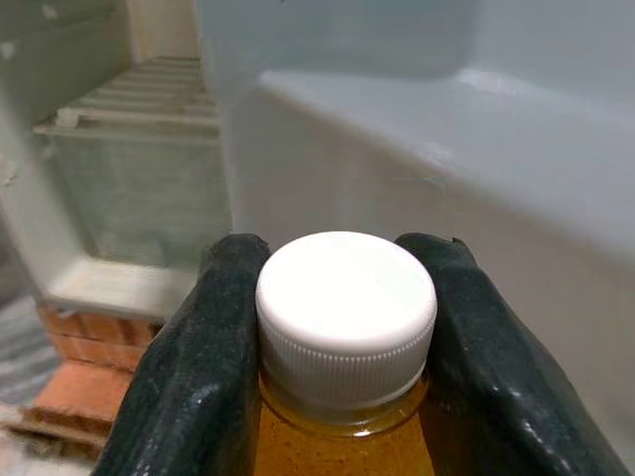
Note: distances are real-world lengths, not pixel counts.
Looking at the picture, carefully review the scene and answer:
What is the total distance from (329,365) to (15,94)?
25.17 inches

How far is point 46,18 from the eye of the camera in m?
0.562

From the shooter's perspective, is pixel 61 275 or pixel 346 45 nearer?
pixel 346 45

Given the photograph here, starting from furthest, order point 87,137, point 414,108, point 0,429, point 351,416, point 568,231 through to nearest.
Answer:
point 0,429
point 87,137
point 414,108
point 568,231
point 351,416

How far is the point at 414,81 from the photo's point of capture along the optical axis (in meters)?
0.213

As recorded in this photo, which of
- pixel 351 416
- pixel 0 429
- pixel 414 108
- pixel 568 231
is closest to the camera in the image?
pixel 351 416

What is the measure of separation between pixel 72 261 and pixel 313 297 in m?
0.716

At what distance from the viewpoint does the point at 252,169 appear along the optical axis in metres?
0.280

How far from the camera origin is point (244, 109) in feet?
0.836

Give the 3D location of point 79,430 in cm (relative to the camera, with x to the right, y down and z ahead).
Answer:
(-37.5, 30.2, 69.1)

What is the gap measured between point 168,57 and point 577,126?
2.409 ft

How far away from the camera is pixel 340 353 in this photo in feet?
0.199

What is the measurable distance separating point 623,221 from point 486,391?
94 millimetres

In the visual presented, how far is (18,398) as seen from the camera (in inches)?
31.06

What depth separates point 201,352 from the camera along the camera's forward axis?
5.9 centimetres

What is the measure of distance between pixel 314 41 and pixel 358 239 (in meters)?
0.188

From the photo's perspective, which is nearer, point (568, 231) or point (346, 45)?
point (568, 231)

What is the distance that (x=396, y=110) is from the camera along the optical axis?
192mm

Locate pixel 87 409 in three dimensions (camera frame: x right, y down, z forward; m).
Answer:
(-0.368, 0.274, 0.700)

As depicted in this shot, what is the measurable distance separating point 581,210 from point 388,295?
92 mm

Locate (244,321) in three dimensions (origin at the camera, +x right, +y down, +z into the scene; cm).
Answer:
(-1.1, 1.2, 6.5)

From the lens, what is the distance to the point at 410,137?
0.172m

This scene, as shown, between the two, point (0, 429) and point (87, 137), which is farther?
point (0, 429)
